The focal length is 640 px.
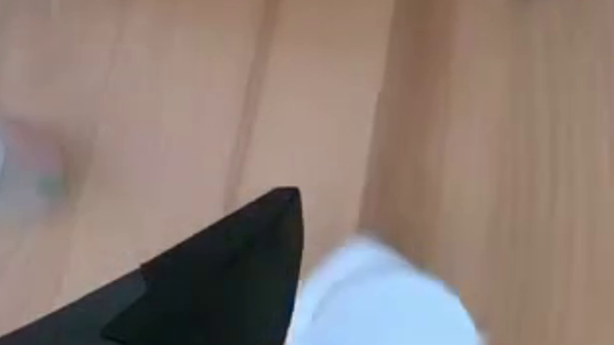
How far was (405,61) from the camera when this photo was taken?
9.20 inches

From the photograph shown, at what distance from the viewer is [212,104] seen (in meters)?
0.234

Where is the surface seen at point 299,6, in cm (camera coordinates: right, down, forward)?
(-0.2, -6.2, 23.6)

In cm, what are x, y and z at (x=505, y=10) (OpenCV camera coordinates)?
(7.7, -6.3, 23.5)

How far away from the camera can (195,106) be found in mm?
234

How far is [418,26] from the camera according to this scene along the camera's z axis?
23.5 cm

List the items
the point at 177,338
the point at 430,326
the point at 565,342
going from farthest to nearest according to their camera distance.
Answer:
the point at 565,342 > the point at 430,326 > the point at 177,338

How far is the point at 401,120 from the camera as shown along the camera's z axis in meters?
0.232

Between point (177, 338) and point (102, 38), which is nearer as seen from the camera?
point (177, 338)

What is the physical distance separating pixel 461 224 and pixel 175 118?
109 millimetres

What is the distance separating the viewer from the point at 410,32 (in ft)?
0.770

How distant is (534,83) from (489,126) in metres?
0.025

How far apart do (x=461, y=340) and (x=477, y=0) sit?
14.0 cm

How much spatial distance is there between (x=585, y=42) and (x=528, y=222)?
0.075 meters

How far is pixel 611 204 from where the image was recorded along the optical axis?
0.753 feet

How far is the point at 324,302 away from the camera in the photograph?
0.497 ft

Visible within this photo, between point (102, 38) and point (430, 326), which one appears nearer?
point (430, 326)

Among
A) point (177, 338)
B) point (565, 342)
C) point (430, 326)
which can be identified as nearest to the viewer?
point (177, 338)

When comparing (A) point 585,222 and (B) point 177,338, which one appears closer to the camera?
(B) point 177,338

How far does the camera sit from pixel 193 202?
0.759ft

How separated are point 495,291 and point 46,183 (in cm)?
15.6

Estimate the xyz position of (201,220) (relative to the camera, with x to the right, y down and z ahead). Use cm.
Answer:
(-3.5, 1.6, 23.1)

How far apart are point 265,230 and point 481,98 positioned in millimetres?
163
